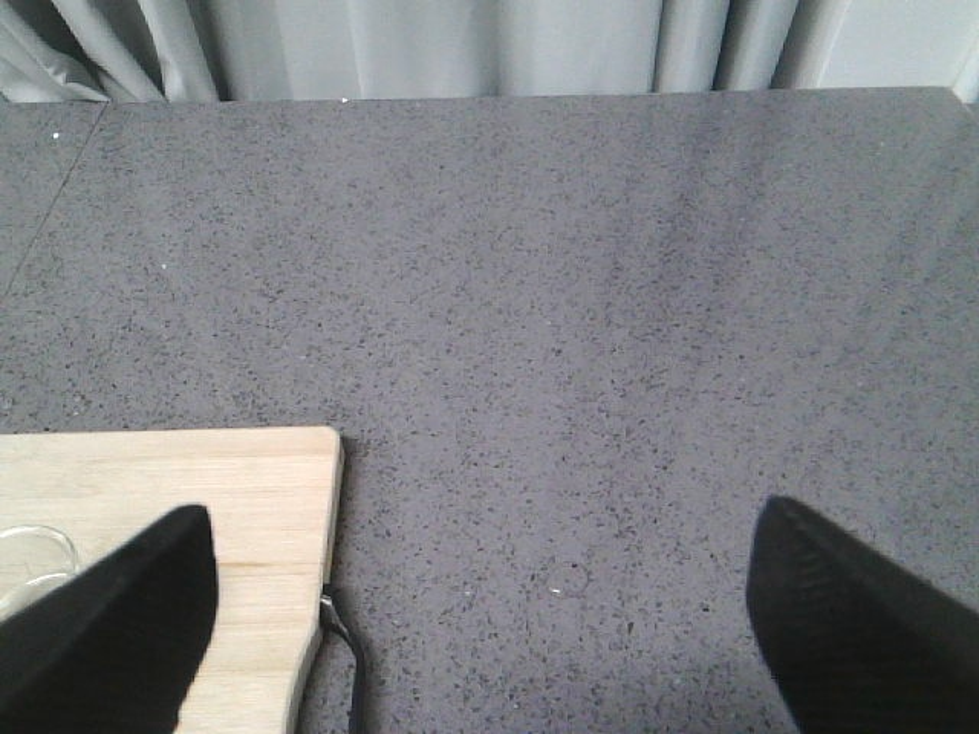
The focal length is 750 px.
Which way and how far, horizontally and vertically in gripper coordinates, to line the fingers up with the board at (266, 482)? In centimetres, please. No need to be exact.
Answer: Left: 10 cm, down: 11 cm.
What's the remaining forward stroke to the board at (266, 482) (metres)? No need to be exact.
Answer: 0.21 m.
